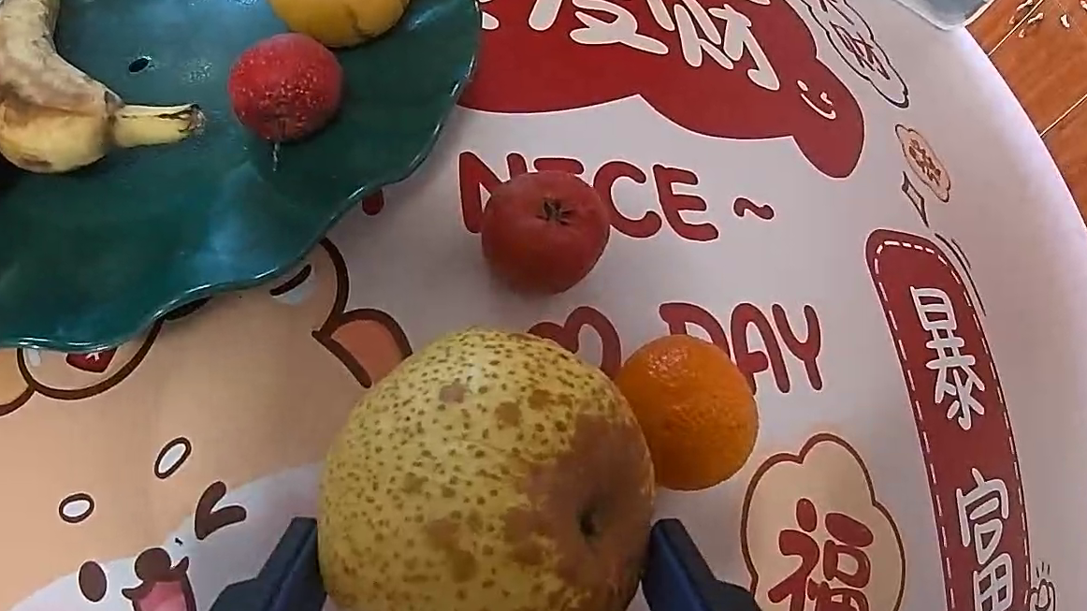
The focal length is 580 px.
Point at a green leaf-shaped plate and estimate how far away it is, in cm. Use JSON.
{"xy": [182, 216], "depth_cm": 14.6}
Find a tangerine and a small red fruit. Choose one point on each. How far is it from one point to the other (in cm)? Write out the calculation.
Tangerine: pixel (691, 409), depth: about 12.6 cm
Small red fruit: pixel (544, 231), depth: about 14.3 cm
Gap across the image: about 5.5 cm
Depth gap = 14.3 - 12.6 = 1.7 cm
Straight-line distance = sqrt(gap across the image^2 + depth gap^2) = sqrt(5.5^2 + 1.7^2) = 5.8 cm
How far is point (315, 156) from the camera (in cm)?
15.5
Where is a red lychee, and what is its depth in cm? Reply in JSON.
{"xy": [286, 87], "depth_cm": 13.9}
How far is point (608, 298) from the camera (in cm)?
17.1
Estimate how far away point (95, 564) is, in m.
0.12
